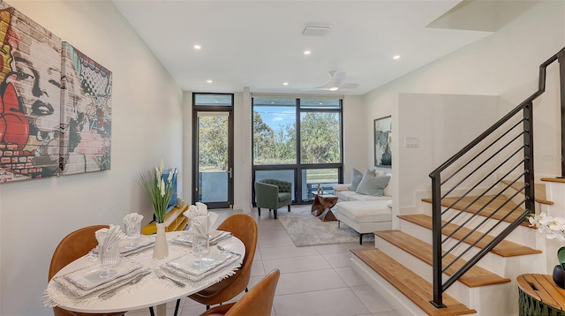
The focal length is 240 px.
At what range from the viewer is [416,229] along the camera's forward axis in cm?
284

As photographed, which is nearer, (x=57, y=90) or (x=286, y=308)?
(x=57, y=90)

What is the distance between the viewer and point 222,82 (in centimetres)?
540

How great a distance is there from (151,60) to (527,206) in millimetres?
4793

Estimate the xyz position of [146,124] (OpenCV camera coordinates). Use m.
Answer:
(-1.92, -0.47, 3.42)

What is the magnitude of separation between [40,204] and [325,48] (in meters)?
3.61

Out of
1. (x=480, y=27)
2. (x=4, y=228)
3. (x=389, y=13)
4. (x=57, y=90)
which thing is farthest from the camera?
(x=480, y=27)

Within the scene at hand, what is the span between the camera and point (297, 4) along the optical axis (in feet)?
8.45

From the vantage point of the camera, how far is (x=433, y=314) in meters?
1.83

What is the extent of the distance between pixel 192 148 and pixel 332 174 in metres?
3.83

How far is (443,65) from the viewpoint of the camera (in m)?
4.12

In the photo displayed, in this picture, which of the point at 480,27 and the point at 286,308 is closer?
the point at 286,308

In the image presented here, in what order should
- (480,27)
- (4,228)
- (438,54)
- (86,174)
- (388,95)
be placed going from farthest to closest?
1. (388,95)
2. (438,54)
3. (480,27)
4. (86,174)
5. (4,228)

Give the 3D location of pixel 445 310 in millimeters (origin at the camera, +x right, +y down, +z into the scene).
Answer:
(1249, 1168, 1864)

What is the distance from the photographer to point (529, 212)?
2.13 meters

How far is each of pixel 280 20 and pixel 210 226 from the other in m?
2.49

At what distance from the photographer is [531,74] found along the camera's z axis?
9.49ft

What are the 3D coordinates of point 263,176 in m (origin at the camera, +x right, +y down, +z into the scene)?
(-0.51, 0.49, 6.57)

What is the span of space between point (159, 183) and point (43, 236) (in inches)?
30.2

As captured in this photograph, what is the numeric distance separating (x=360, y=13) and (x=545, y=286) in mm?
2885

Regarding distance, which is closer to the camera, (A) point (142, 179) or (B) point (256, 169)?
(A) point (142, 179)

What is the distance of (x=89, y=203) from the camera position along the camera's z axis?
2139mm

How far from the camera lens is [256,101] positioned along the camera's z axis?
6535 millimetres
